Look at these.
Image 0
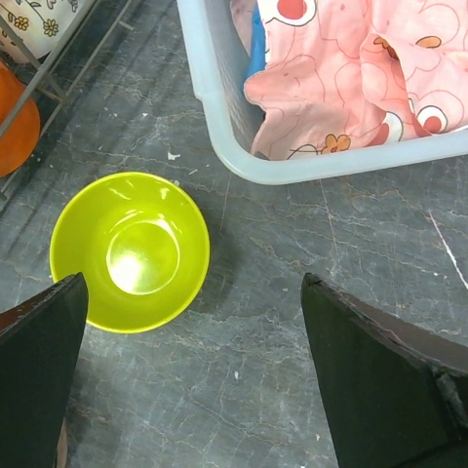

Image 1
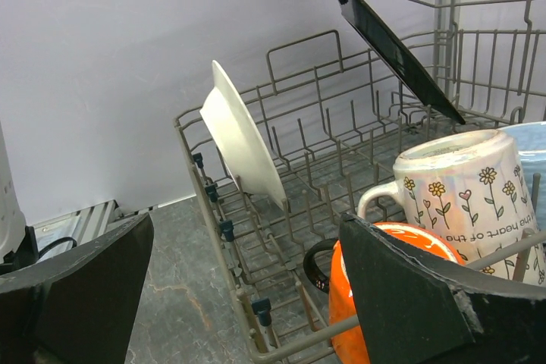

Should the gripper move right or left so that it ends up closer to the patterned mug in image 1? right
